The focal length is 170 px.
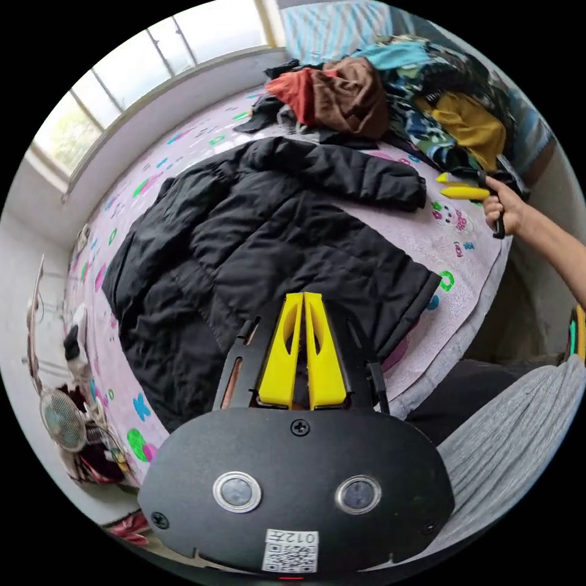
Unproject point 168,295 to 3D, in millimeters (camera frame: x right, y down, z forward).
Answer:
(-253, -4, 289)

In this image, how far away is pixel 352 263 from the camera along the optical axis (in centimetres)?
26.0

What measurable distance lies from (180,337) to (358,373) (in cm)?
32.7

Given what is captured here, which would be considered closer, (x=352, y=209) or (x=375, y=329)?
(x=375, y=329)

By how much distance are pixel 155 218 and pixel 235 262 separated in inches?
11.42

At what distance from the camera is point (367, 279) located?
0.817 ft

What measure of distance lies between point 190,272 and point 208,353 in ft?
0.520

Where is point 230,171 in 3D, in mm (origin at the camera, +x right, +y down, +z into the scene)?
(-151, -296, 326)

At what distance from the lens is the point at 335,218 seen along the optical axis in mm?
276

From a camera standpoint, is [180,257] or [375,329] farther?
[180,257]

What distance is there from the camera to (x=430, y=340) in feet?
0.762

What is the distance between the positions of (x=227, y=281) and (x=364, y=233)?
0.247m

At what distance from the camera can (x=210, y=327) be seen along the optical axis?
27.8cm

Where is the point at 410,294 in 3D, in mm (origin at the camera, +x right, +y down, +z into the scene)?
(181, -4, 231)

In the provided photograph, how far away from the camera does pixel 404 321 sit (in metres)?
0.225

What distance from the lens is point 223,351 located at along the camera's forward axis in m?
0.259

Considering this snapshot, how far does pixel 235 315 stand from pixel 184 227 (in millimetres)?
226

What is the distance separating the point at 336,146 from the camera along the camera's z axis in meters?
0.298

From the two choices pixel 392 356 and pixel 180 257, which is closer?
pixel 392 356

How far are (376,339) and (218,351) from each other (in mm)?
249

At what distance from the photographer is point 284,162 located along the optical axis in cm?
29.4
